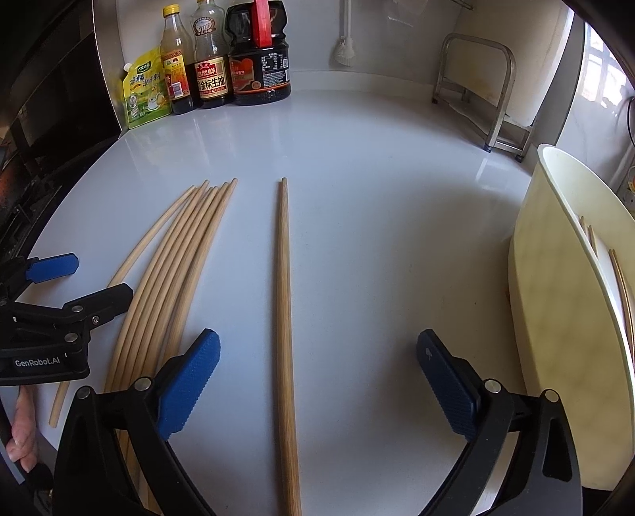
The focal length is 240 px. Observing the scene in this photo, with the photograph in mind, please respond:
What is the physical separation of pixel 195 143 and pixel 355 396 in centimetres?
31.5

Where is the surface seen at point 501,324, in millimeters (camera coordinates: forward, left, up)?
(115, -111, -33)

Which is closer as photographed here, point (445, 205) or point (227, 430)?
point (227, 430)

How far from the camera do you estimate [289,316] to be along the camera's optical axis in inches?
4.78

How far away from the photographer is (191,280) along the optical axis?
12.9 cm

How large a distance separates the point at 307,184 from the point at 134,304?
153 millimetres

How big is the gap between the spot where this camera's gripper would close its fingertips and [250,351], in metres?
0.039

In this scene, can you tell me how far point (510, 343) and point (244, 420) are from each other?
0.152m

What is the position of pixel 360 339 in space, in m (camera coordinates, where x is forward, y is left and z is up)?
(0.115, -0.021, -0.034)

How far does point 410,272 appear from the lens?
0.137 m

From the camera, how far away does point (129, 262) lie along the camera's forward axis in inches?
5.48

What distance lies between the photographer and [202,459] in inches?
3.08

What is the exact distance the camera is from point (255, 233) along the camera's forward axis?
15.5 cm

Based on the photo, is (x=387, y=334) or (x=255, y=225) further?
(x=255, y=225)

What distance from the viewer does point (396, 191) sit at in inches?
7.11

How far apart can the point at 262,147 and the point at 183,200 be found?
0.327 feet

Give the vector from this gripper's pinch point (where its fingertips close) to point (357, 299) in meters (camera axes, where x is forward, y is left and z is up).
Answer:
(-0.001, -0.019, 0.022)

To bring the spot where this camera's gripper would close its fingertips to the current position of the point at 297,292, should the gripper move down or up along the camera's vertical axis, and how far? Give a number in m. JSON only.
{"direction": "up", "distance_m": 0.025}

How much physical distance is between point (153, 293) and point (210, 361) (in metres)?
0.064

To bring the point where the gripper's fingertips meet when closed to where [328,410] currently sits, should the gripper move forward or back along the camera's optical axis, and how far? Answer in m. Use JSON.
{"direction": "back", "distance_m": 0.033}

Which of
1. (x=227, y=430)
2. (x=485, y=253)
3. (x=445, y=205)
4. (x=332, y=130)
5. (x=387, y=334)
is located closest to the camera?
(x=227, y=430)

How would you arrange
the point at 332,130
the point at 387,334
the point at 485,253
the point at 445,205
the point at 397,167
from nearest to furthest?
1. the point at 387,334
2. the point at 485,253
3. the point at 445,205
4. the point at 397,167
5. the point at 332,130

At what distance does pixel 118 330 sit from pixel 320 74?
48.8 centimetres

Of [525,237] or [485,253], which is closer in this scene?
[525,237]

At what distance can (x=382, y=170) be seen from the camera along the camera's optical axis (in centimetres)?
19.8

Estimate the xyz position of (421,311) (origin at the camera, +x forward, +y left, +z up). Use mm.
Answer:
(123, -55, -22)

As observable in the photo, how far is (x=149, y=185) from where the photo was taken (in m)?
0.201
